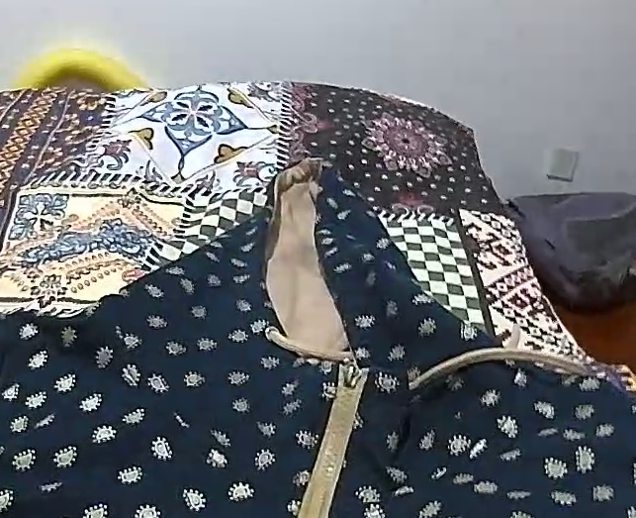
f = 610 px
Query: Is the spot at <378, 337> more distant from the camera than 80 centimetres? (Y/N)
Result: N.
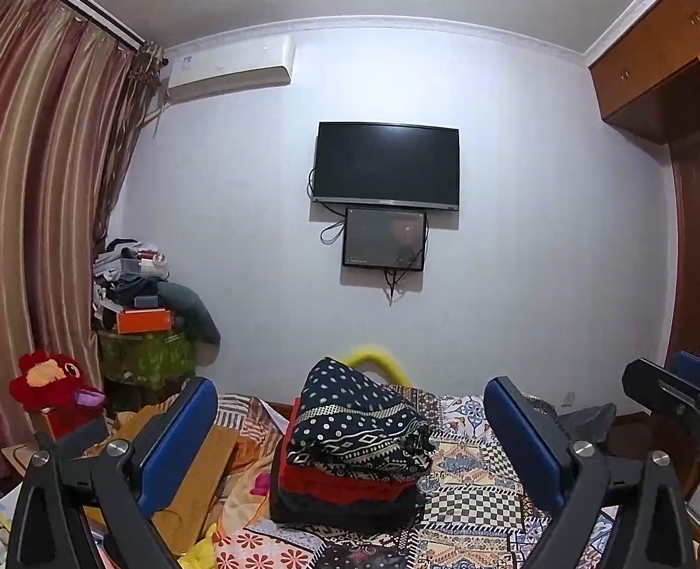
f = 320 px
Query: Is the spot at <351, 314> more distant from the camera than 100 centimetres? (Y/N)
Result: Y.
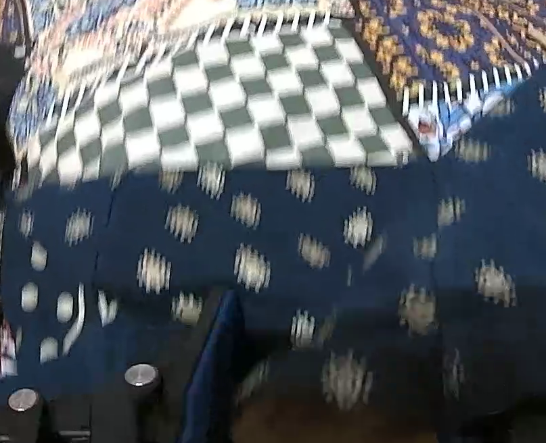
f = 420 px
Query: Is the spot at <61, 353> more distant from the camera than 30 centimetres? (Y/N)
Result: N.
